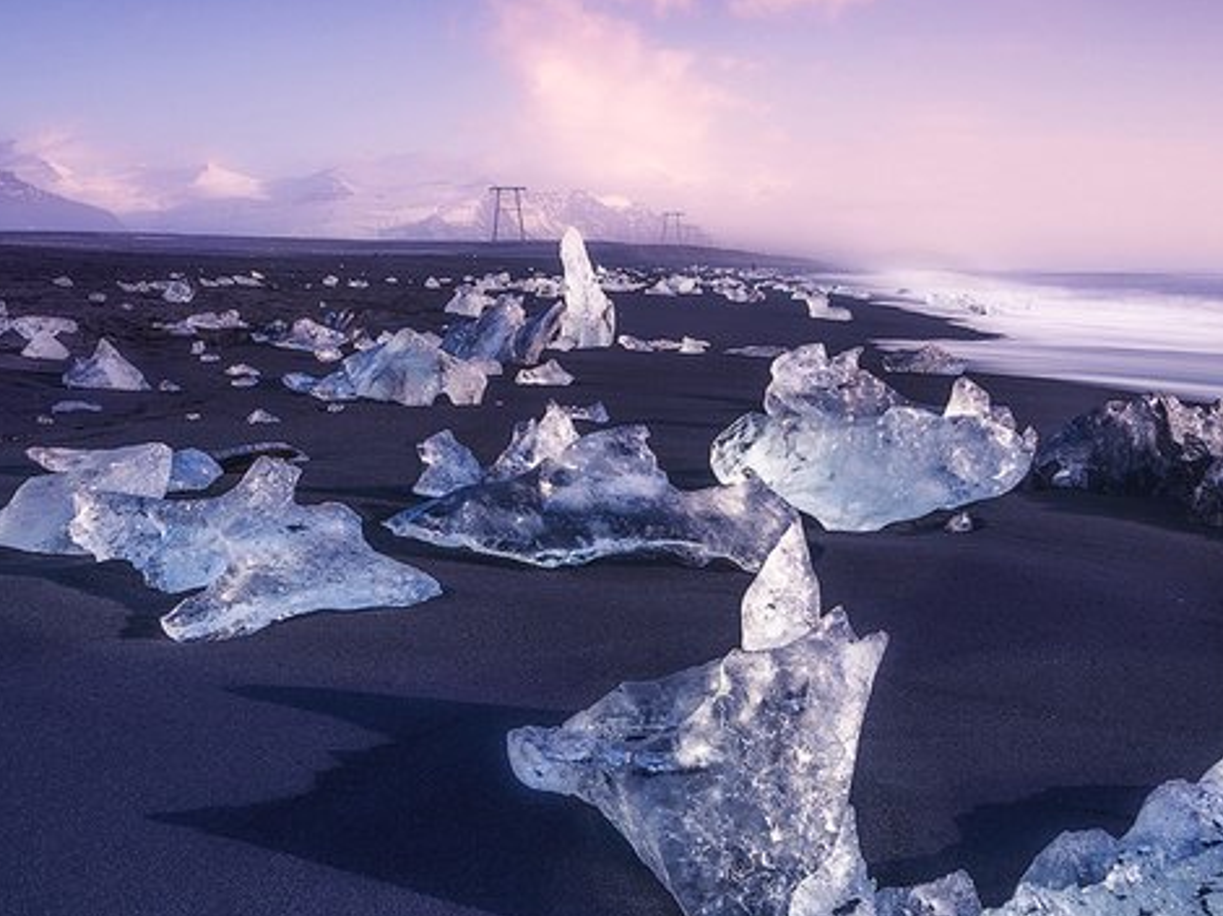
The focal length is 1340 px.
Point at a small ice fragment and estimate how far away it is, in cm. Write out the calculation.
Location: (586, 503)
Endpoints: (399, 513), (784, 519)
Apparent size = √((784 - 399)² + (519 - 513)²) = 385 px
Actual size ≈ 86.8 cm
Depth = focal length × actual size / apparent size = 1340 × 86.8 / 385 = 302.1 cm
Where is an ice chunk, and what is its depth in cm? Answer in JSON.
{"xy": [763, 857], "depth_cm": 158.2}
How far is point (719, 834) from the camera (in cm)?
159.1
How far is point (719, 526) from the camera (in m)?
3.01
